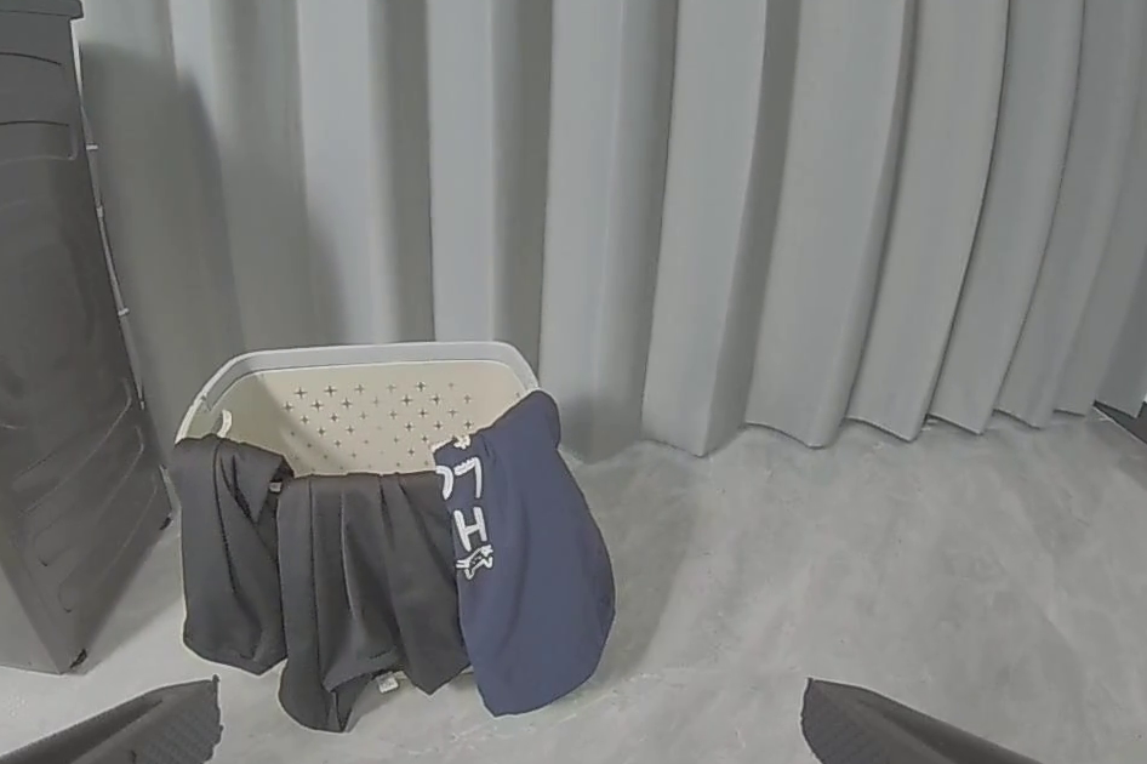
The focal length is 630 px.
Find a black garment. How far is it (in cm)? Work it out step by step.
Location: (360, 543)
Endpoints: (282, 604), (456, 597)
Size in the image = sqrt((456 - 282)^2 + (604 - 597)^2) = 174 px
Real size ≈ 17.2 cm
Depth = focal length * real size / size in the image = 630 * 17.2 / 174 = 62.3 cm
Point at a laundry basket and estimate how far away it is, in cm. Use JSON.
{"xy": [327, 408], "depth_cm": 82.7}
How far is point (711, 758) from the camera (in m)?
0.625
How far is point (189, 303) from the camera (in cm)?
105.8
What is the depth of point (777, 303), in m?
1.121
